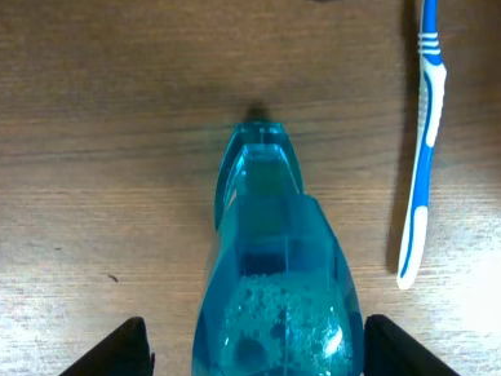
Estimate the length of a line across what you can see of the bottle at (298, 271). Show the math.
True size ≈ 3.0 cm
Opposite edges: (208, 271), (349, 271)
Size in the image = 349 - 208 = 141 px
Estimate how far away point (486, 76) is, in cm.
19.8
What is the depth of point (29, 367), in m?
0.249
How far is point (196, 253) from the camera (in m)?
0.226
